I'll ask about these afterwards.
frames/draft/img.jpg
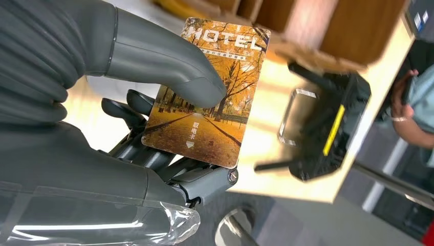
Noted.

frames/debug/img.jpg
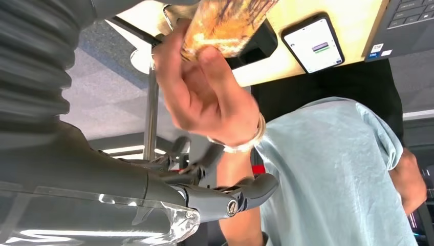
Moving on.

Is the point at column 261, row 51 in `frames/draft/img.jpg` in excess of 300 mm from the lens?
no
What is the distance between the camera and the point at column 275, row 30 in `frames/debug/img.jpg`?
about 436 mm
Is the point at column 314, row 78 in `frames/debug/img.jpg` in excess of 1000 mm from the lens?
no
